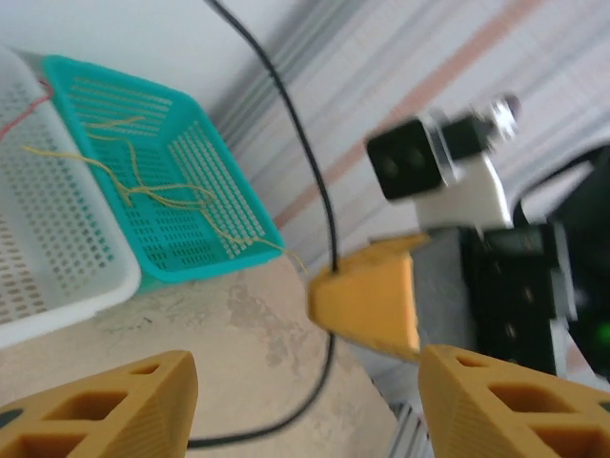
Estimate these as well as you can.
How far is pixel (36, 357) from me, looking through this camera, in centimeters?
35.9 centimeters.

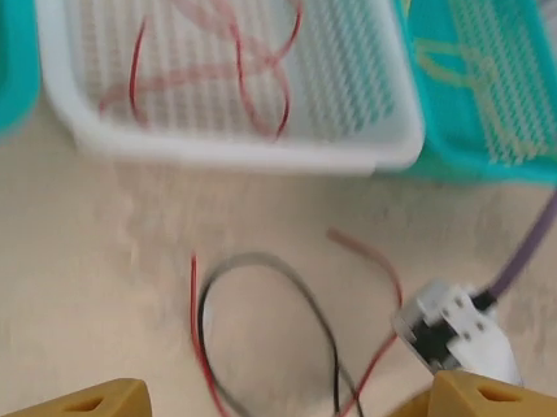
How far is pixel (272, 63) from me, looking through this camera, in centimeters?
45.5 centimeters.

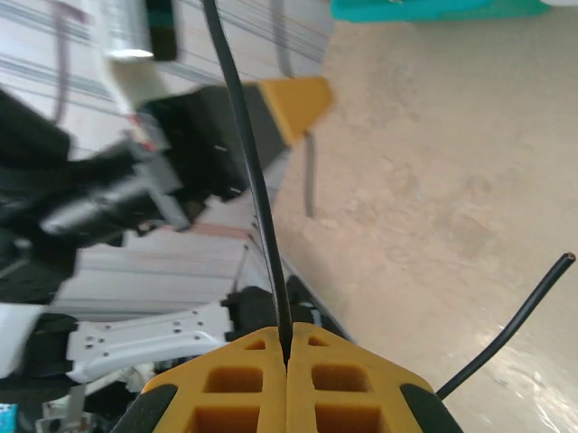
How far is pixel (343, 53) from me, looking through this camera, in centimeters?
60.3 centimeters.

